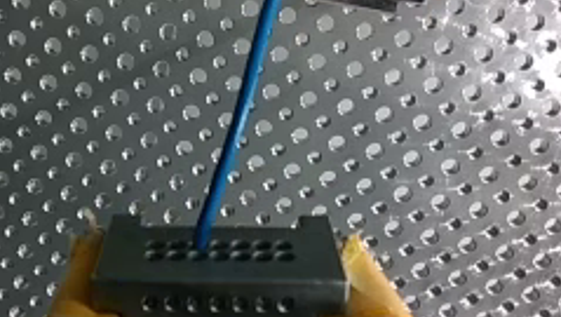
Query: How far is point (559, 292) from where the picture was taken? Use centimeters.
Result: 40.2 centimeters
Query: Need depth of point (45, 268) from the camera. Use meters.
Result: 0.400 meters
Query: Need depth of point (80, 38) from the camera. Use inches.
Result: 14.5 inches
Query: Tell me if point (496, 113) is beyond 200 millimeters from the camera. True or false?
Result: True
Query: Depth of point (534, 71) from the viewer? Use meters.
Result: 0.373 meters
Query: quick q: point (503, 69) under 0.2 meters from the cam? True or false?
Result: False
